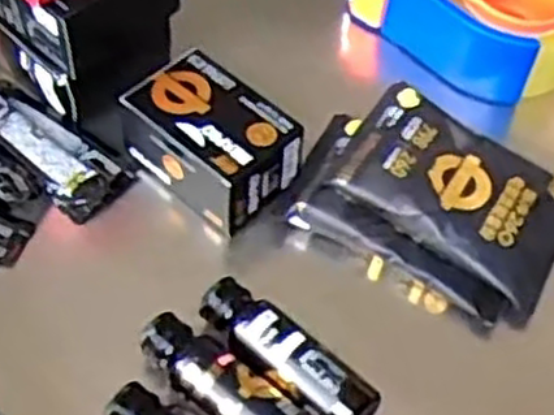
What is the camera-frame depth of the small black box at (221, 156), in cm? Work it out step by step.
Edge pixels: (135, 85), (277, 195)
True span across the line of sight: about 11.3 cm
Apparent span = sqrt((277 - 135)^2 + (195 - 85)^2) = 180 px
Focal length: about 960 px
Depth = focal length * true span / apparent span = 960 * 11.3 / 180 = 60.3 cm
